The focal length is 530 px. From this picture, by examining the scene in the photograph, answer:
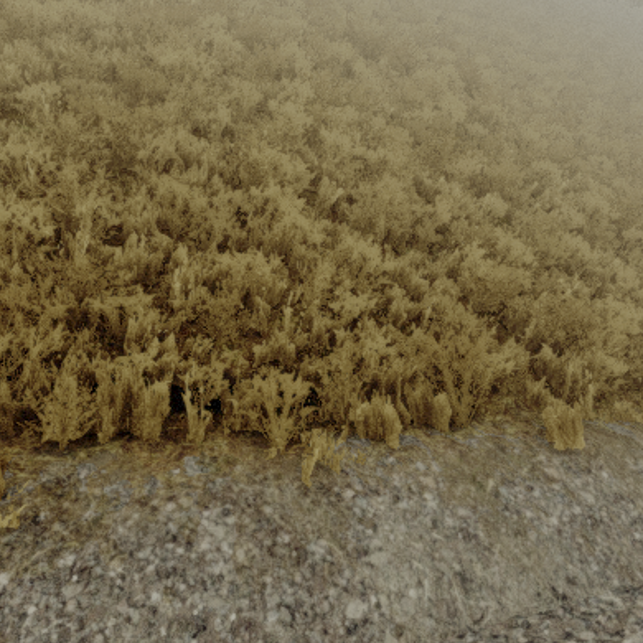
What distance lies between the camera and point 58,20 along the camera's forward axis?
635 centimetres

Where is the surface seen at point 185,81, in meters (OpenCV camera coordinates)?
(-1.63, -2.91, 6.11)

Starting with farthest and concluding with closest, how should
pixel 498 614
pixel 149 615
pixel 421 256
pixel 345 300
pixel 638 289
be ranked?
1. pixel 638 289
2. pixel 421 256
3. pixel 345 300
4. pixel 498 614
5. pixel 149 615

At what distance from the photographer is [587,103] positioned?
1241 cm

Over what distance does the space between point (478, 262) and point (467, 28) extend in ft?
42.5

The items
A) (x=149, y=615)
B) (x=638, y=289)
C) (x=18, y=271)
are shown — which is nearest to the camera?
(x=149, y=615)

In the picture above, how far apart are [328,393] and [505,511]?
55.3 inches

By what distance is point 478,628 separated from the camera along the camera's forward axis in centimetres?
293

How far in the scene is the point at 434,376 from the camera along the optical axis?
14.5 ft

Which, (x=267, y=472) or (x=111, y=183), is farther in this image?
(x=111, y=183)

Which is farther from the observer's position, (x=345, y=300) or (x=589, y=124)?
(x=589, y=124)

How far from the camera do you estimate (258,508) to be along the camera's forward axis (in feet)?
10.0

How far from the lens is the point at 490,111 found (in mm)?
9241

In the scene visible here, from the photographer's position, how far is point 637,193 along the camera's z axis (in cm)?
822

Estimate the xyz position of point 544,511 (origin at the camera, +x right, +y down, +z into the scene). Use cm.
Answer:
(145, 120, 353)

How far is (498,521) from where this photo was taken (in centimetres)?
338

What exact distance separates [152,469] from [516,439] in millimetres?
2581

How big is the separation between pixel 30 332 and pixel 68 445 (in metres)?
0.76

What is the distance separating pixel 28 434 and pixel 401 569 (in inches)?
90.0

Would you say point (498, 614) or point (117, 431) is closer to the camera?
point (498, 614)

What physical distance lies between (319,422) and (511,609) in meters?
1.68

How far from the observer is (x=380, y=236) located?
5825 mm

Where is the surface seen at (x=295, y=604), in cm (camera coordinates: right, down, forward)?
(-11, 132, 276)
